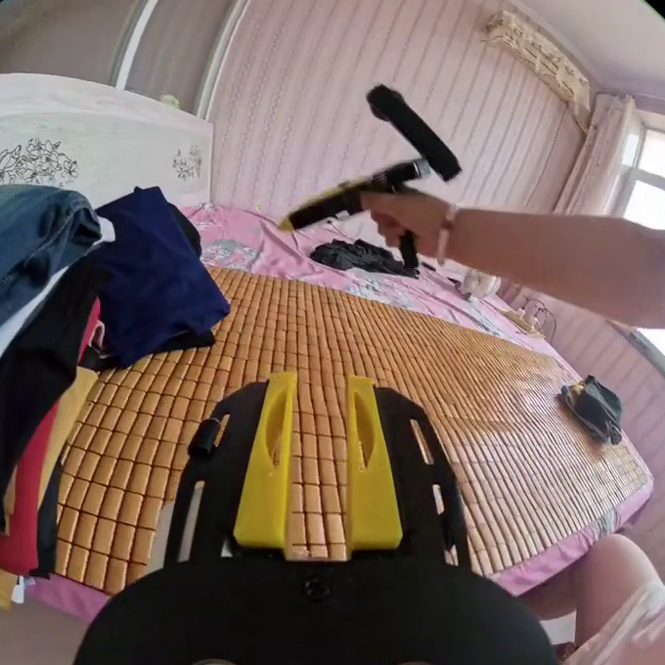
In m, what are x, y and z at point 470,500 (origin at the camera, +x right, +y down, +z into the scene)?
(0.274, 0.315, 0.432)

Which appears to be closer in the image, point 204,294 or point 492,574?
point 492,574

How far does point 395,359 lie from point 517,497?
0.49m

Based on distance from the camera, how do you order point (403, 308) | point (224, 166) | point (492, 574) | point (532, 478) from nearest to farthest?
point (492, 574)
point (532, 478)
point (403, 308)
point (224, 166)

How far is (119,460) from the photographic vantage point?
0.31 metres

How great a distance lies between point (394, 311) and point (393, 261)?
2.162ft

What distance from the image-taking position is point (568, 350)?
1956mm

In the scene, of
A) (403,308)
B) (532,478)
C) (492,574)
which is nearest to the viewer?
(492,574)

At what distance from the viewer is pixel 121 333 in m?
0.43

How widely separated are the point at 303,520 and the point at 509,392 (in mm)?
867

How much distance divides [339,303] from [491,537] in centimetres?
82.3

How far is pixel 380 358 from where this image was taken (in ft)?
2.48

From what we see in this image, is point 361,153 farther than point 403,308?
Yes

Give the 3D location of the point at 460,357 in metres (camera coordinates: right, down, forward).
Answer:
(0.467, 0.081, 0.948)

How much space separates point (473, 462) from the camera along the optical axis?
1.716 ft

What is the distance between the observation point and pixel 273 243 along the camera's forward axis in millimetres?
1417

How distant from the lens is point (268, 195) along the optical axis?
203.0cm

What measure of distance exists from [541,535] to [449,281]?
1.84m

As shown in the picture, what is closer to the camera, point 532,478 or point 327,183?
point 532,478

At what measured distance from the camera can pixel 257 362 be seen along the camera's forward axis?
596mm

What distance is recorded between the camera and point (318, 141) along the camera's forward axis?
185.0 centimetres

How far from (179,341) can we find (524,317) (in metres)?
2.17

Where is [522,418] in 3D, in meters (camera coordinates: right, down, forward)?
(0.624, 0.256, 0.747)
